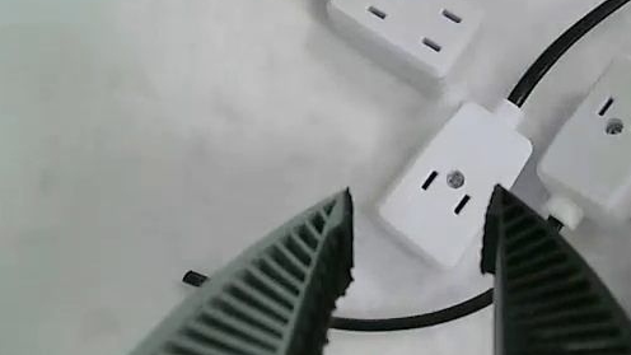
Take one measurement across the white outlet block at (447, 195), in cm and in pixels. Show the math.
Physical size ≈ 4.5 cm
Endpoints: (408, 246), (508, 119)
Apparent size = √((508 - 408)² + (246 - 119)²) = 162 px
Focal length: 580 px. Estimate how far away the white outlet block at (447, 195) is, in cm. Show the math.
Distance from the camera = focal length × physical size / apparent size = 580 × 4.5 / 162 = 16.1 cm
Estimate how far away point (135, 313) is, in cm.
16.7
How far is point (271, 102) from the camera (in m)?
0.181
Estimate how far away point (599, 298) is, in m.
0.096
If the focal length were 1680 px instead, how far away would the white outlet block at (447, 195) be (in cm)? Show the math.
Distance from the camera = focal length × physical size / apparent size = 1680 × 4.5 / 162 = 46.7 cm
